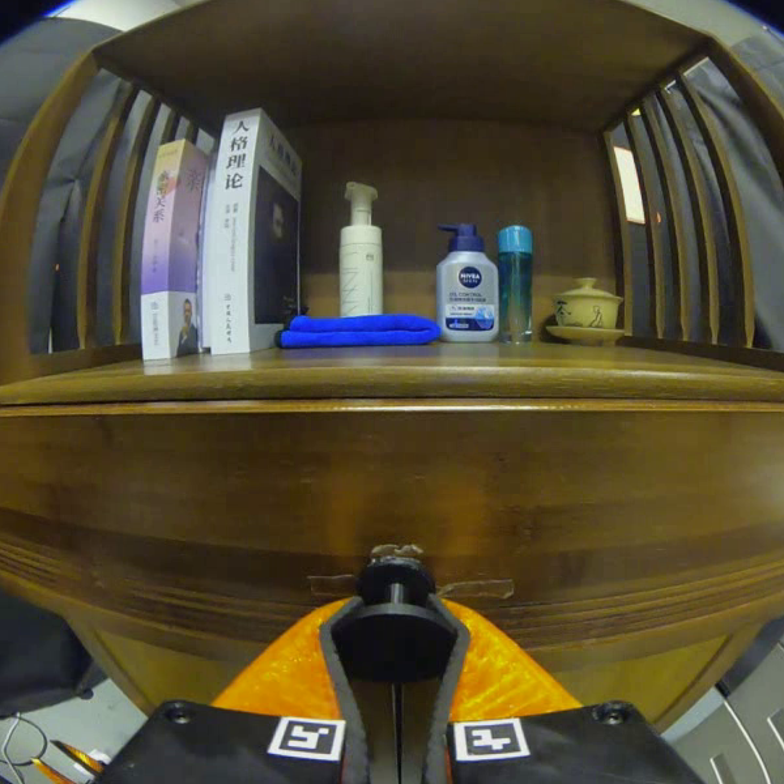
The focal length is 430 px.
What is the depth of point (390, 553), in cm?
15.2
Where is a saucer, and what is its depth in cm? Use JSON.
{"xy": [587, 332], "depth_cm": 40.2}
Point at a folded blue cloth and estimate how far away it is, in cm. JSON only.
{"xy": [358, 331], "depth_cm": 35.0}
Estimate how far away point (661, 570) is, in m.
0.15
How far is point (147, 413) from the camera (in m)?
0.14
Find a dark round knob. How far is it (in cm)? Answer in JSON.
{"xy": [395, 582], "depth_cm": 14.0}
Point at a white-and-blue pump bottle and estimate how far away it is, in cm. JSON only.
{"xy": [467, 290], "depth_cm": 38.4}
